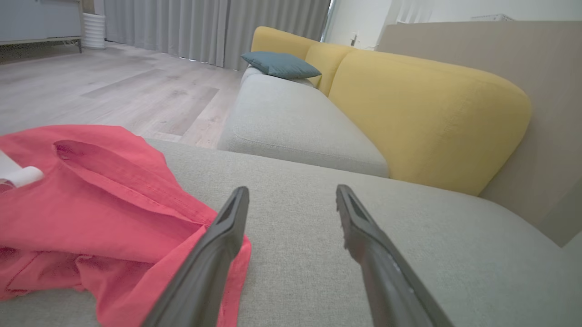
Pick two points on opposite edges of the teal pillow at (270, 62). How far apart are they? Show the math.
Real size ≈ 61.2 cm
Edges: (243, 58), (319, 71)
Size in the image = √((319 - 243)² + (71 - 58)²) = 77 px
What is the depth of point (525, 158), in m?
0.66
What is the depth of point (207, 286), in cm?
6.3
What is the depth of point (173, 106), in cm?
154.8
